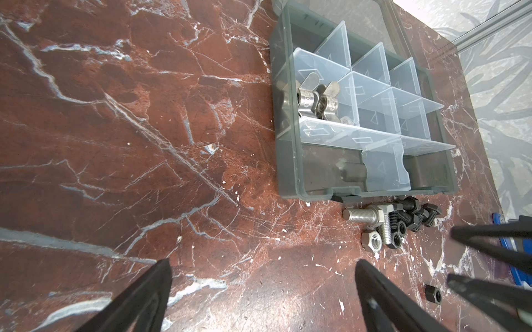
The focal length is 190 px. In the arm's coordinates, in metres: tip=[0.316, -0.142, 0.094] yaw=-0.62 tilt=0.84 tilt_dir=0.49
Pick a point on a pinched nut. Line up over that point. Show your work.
Pinched nut: at (372, 241)
Spot straight below the gripper: (220, 249)
Error right in the image ≈ 0.191 m
Error up in the image ≈ -0.002 m
Image right, in the arm's axes = (cos(yaw), sin(yaw)) = (cos(-0.62), sin(-0.62)) = (0.814, -0.581)
Image up, in the arm's axes = (-sin(yaw), cos(yaw)) = (0.581, 0.814)
Move = error right · image right + error up · image up = 0.191 · (0.814, -0.581) + (-0.002) · (0.581, 0.814) = (0.154, -0.113) m
Target = tip + move = (0.316, -0.142) + (0.154, -0.113) = (0.470, -0.255) m
Distance to move = √(0.154² + (-0.113)²) = 0.191 m
Lined up before the move (within 0.02 m)? 0.191 ≥ 0.02, so no
